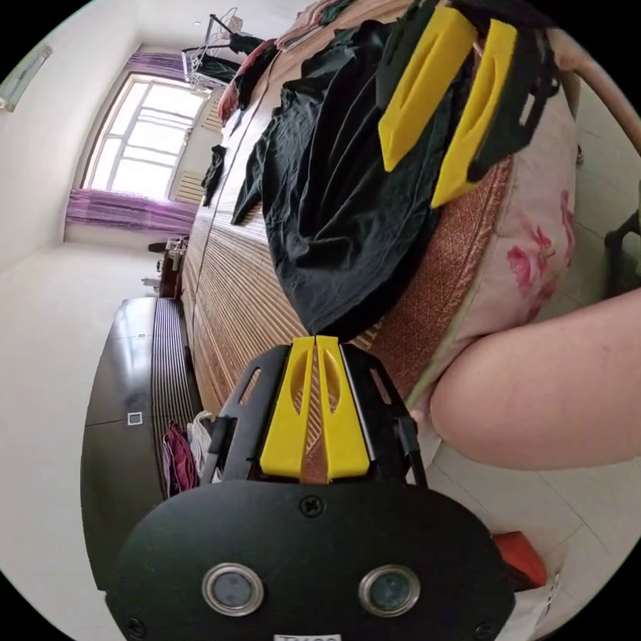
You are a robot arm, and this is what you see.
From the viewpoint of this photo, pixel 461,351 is 22.2 centimetres away.
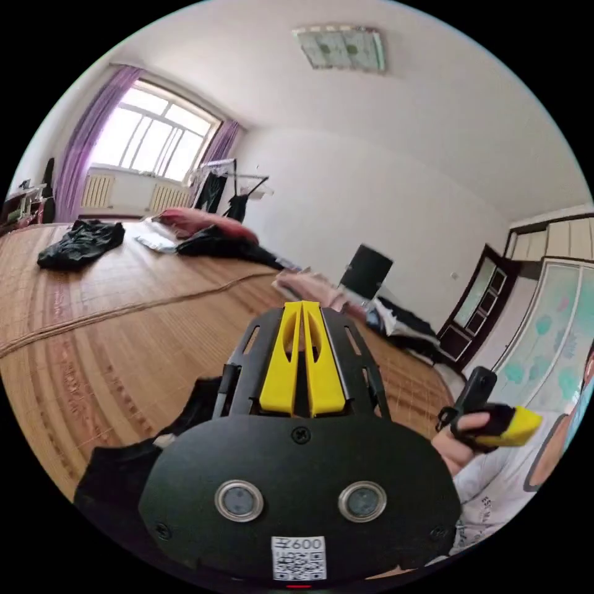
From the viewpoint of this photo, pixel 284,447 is 4.4 centimetres away.
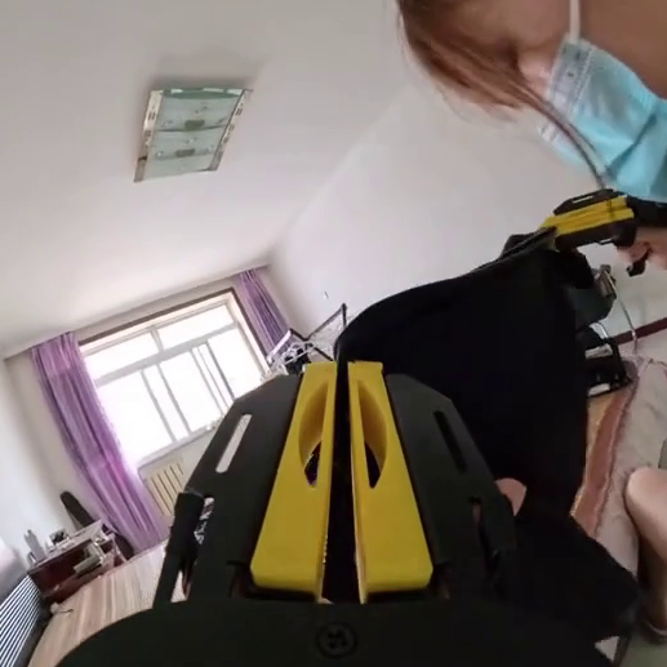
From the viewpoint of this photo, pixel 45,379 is 439.0 centimetres away.
